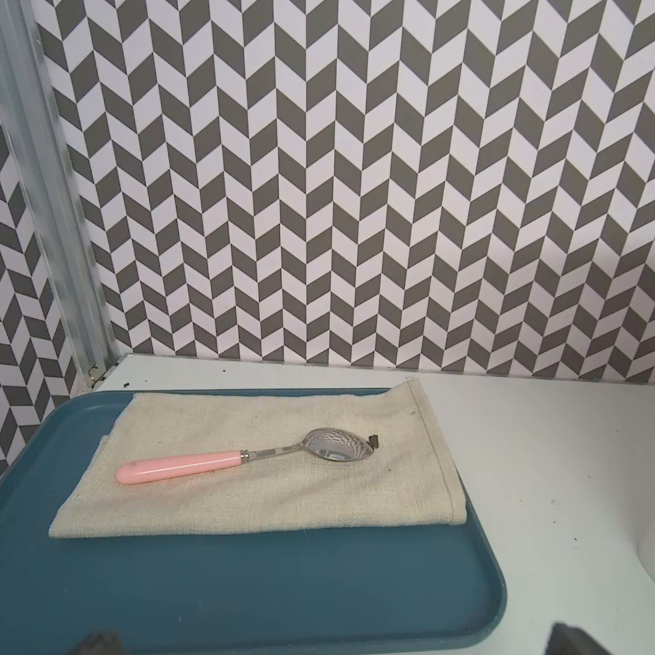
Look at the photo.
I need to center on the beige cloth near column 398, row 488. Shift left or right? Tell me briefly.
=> Right, that's it.
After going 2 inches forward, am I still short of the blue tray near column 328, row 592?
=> Yes.
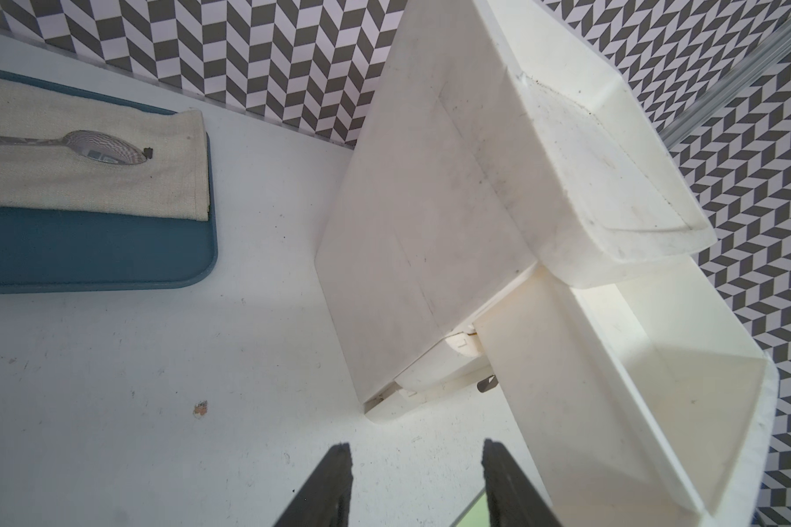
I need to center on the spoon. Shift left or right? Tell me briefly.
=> Left, that's it.
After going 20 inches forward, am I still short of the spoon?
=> No.
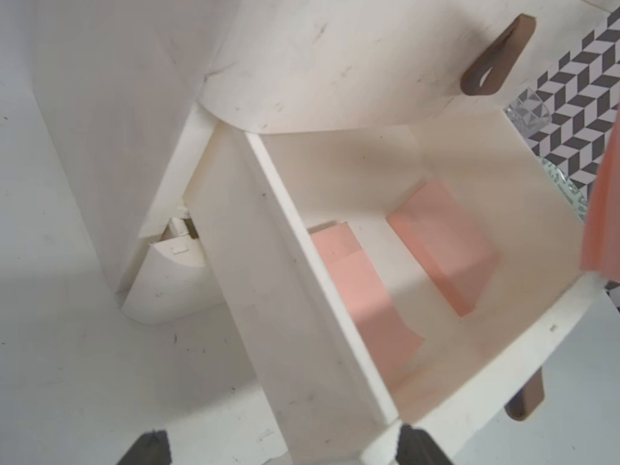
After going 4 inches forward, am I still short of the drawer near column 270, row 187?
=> No.
